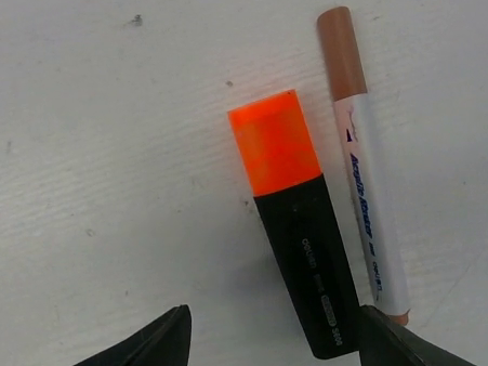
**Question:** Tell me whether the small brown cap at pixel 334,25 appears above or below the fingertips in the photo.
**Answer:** Above

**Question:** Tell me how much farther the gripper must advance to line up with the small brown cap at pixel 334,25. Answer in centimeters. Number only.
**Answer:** 7.4

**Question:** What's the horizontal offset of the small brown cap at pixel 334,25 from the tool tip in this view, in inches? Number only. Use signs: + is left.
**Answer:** -0.9

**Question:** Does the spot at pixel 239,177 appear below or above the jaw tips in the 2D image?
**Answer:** Above

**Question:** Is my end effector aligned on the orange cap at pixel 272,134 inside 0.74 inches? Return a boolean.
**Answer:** False

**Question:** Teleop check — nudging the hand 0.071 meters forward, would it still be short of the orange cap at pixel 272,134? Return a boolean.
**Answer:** False

